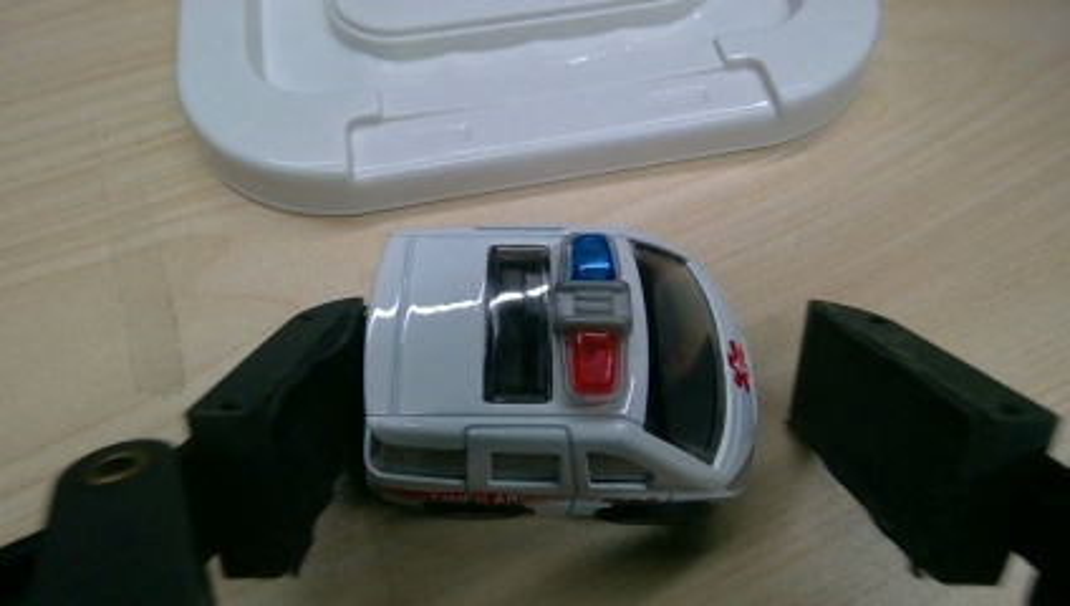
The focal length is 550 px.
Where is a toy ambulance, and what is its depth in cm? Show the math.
Pixel: (556, 380)
Endpoints: (364, 357), (754, 384)
Span in the image = √((754 - 364)² + (384 - 357)²) = 391 px
Actual span ≈ 5.3 cm
Distance = focal length × actual span / span in the image = 550 × 5.3 / 391 = 7.5 cm
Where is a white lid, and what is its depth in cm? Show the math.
Pixel: (531, 102)
Endpoints: (182, 107), (844, 107)
Span in the image = 844 - 182 = 662 px
Actual span ≈ 15.2 cm
Distance = focal length × actual span / span in the image = 550 × 15.2 / 662 = 12.6 cm
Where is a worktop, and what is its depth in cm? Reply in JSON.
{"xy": [960, 190], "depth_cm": 12.5}
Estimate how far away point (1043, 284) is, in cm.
11.5
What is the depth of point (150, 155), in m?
0.129
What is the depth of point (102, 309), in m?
0.112
